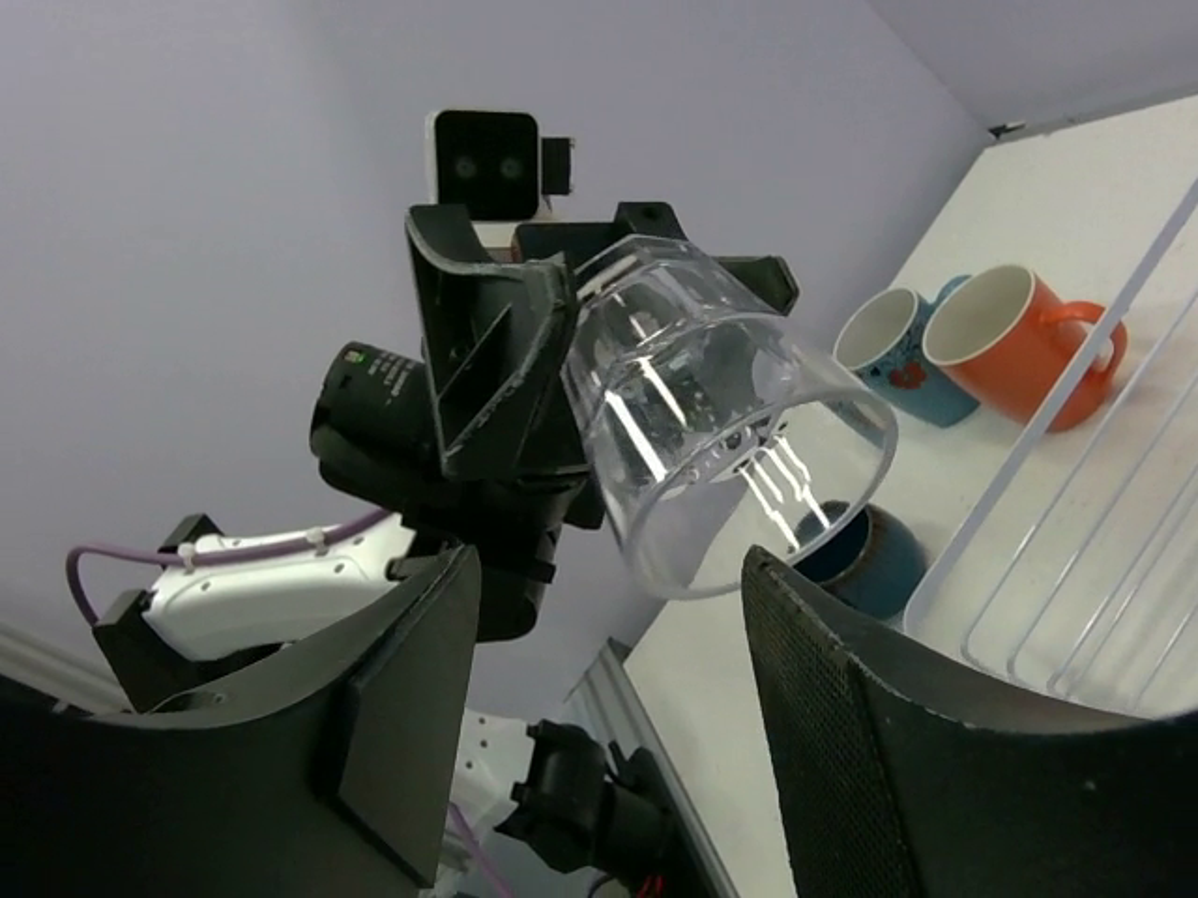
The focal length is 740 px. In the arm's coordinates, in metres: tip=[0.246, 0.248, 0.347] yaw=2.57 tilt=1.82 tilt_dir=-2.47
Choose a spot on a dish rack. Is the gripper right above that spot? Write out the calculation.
Dish rack: pixel (1062, 588)
Going straight down, the gripper lands at: (639, 571)
Offset right in the picture ≈ 0.027 m
Offset up in the picture ≈ 0.230 m, ignoring height (the point only appears below the landing spot because of the viewpoint)
Picture right, in the arm's axes = (cos(yaw), sin(yaw)) = (cos(2.57), sin(2.57)) = (-0.841, 0.541)
Picture up, in the arm's axes = (-sin(yaw), cos(yaw)) = (-0.541, -0.841)
Move = offset right * picture right + offset up * picture up = 0.027 * (-0.841, 0.541) + 0.230 * (-0.541, -0.841) = (-0.147, -0.179) m
New position = tip + move = (0.246, 0.248) + (-0.147, -0.179) = (0.099, 0.069) m
Length of the move = sqrt((-0.147)^2 + (-0.179)^2) = 0.232 m
Lined up (within 0.02 m)? 0.232 >= 0.02, so no
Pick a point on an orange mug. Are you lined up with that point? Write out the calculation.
Orange mug: pixel (1004, 335)
Going straight down, the gripper lands at: (639, 571)
Offset right in the picture ≈ 0.112 m
Offset up in the picture ≈ 0.309 m
Picture right, in the arm's axes = (cos(yaw), sin(yaw)) = (cos(2.57), sin(2.57)) = (-0.841, 0.541)
Picture up, in the arm's axes = (-sin(yaw), cos(yaw)) = (-0.541, -0.841)
Move = offset right * picture right + offset up * picture up = 0.112 * (-0.841, 0.541) + 0.309 * (-0.541, -0.841) = (-0.261, -0.199) m
New position = tip + move = (0.246, 0.248) + (-0.261, -0.199) = (-0.015, 0.049) m
Length of the move = sqrt((-0.261)^2 + (-0.199)^2) = 0.328 m
Lined up (within 0.02 m)? 0.328 >= 0.02, so no
